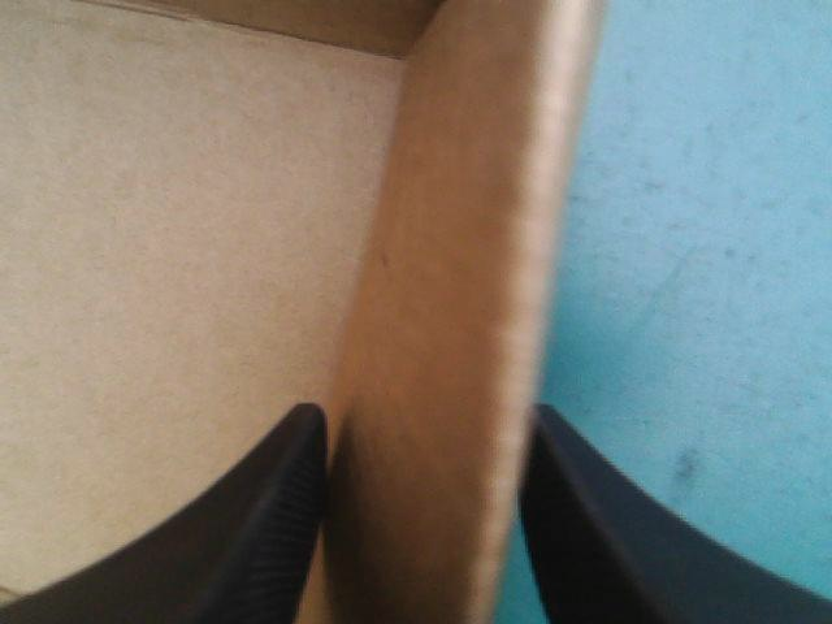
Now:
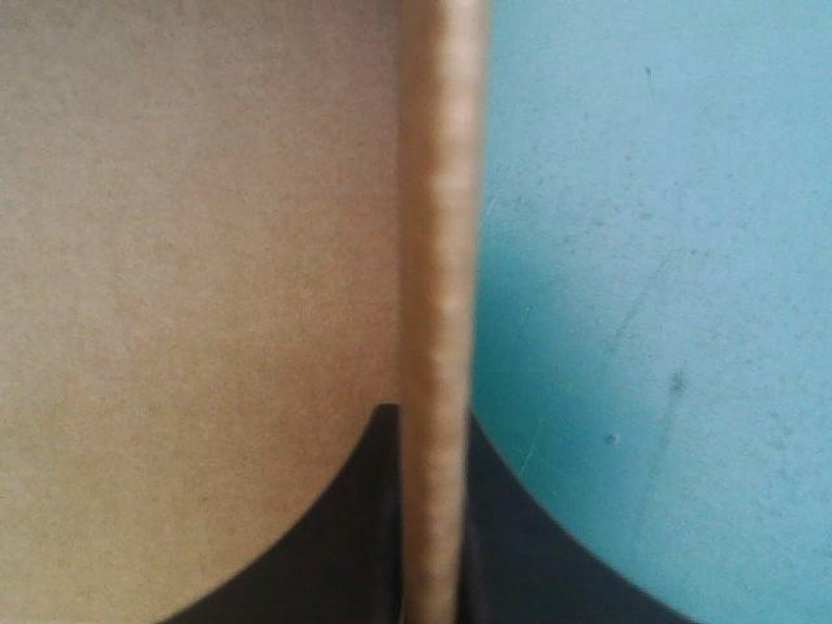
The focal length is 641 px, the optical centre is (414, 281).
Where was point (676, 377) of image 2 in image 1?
[685, 458]
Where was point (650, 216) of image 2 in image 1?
[661, 187]
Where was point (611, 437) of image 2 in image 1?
hidden
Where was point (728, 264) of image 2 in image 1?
[786, 275]
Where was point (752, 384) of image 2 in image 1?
[803, 470]
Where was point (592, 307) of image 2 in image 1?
[555, 341]
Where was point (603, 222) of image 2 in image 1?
[581, 197]
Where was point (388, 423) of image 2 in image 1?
on the gripper
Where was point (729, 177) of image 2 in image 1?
[803, 120]
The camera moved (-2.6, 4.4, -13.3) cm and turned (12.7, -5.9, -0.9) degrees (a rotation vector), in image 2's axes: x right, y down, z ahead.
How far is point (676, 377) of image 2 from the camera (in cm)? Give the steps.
Same point in image 1: (685, 458)
Lens distortion: small
Corrected for the turn = (685, 458) rotated by (-12.7, 5.9, 0.9) degrees = (794, 645)
Shift in y = 645 − 377 = 268 px
Pixels from centre = 645 − 281 = 364 px
Depth = (focal length × move down − pixels from centre × move ahead) ÷ shift = (641 × 4.4 − 364 × (-13.3)) ÷ 268 = (2820.4 − (-4841.2)) ÷ 268 = 7661.6 ÷ 268 = 28.6 cm
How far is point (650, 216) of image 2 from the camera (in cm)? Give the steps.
Same point in image 1: (661, 187)
Lens distortion: small
Corrected for the turn = (661, 187) rotated by (-12.7, 5.9, 0.9) degrees = (739, 334)
Shift in y = 334 − 216 = 118 px
Pixels from centre = 334 − 281 = 53 px
Depth = (focal length × move down − pixels from centre × move ahead) ÷ shift = (641 × 4.4 − 53 × (-13.3)) ÷ 118 = (2820.4 − (-704.9)) ÷ 118 = 3525.3 ÷ 118 = 29.9 cm
